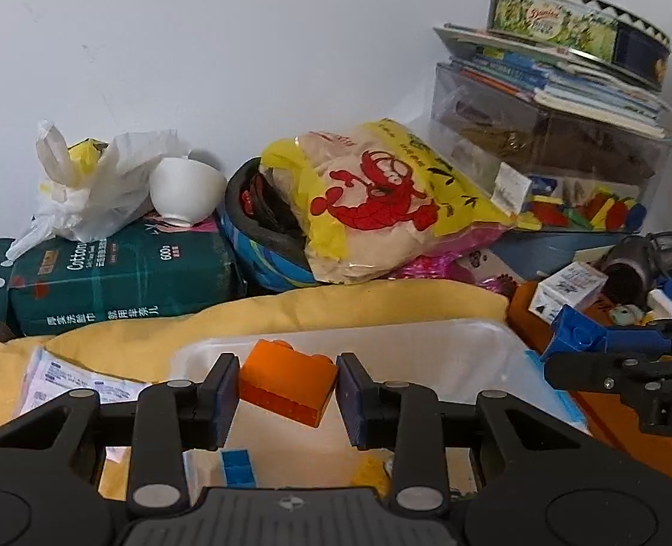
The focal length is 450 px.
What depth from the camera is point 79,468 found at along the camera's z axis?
0.066 meters

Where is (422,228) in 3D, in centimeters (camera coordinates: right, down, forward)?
(9.2, -4.6, 46.4)

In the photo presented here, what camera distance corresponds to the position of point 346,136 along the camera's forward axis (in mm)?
528

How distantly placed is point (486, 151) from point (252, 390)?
504 millimetres

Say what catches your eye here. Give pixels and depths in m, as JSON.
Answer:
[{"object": "green tissue pack", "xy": [121, 275], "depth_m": 0.441}, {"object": "blue brick", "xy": [238, 466], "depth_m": 0.345}, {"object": "orange brick", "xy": [287, 384], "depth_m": 0.134}, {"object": "round tin", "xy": [579, 25], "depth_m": 0.376}, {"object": "yellow snack bag", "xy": [382, 204], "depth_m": 0.454}, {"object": "white bowl", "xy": [185, 190], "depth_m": 0.498}]

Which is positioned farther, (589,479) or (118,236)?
(118,236)

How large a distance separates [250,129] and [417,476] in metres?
0.598

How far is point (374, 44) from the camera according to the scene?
595 millimetres

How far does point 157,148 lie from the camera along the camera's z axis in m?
0.472

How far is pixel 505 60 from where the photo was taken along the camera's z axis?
0.475 metres

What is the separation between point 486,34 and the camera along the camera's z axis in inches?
19.72

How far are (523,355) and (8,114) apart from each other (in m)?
0.661

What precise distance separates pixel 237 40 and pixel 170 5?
0.338ft

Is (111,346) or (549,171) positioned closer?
(111,346)

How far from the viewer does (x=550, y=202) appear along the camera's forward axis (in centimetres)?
54.3

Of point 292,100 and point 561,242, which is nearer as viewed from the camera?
point 561,242

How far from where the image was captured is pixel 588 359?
179 millimetres

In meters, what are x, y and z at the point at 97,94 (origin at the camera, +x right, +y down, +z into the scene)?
(-0.309, -0.237, 0.491)
